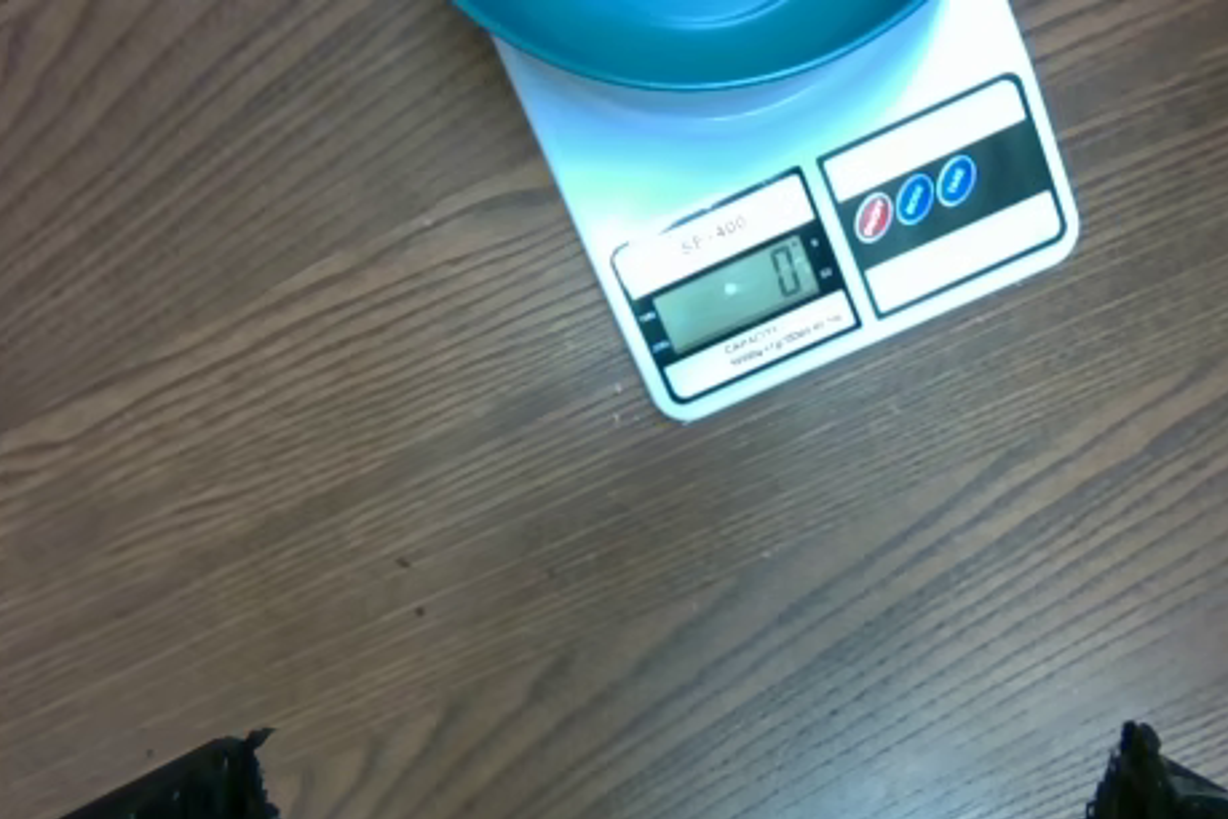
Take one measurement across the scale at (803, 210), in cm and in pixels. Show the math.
Physical size: about 15.1 cm
Opposite edges: (582, 238), (1022, 48)
Apparent size = sqrt((1022 - 582)^2 + (238 - 48)^2) = 479 px
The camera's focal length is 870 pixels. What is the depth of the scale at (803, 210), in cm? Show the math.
Depth = focal length * physical size / apparent size = 870 * 15.1 / 479 = 27.4 cm
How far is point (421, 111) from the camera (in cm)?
29.9
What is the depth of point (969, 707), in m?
0.321
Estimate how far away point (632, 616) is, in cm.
32.0
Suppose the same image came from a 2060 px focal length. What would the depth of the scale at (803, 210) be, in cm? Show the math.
Depth = focal length * physical size / apparent size = 2060 * 15.1 / 479 = 64.9 cm
